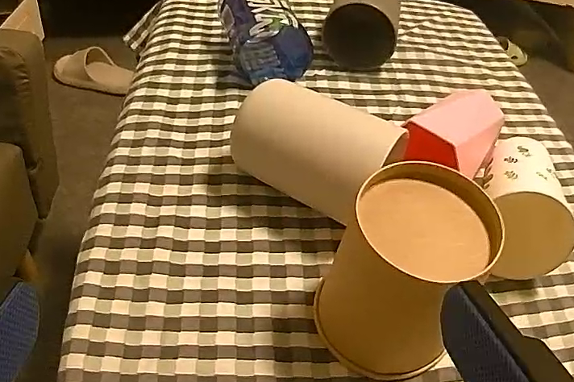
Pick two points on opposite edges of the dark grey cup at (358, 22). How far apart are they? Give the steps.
Physical size ≈ 6.7 cm
Opposite edges: (325, 19), (398, 27)
Apparent size = √((398 - 325)² + (27 - 19)²) = 73 px
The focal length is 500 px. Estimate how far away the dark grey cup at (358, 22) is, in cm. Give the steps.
Depth = focal length × physical size / apparent size = 500 × 6.7 / 73 = 45.9 cm
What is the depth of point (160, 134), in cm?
37.9
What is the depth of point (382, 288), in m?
0.201
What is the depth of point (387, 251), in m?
0.204
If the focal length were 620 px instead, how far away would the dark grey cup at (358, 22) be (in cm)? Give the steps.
Depth = focal length × physical size / apparent size = 620 × 6.7 / 73 = 56.9 cm
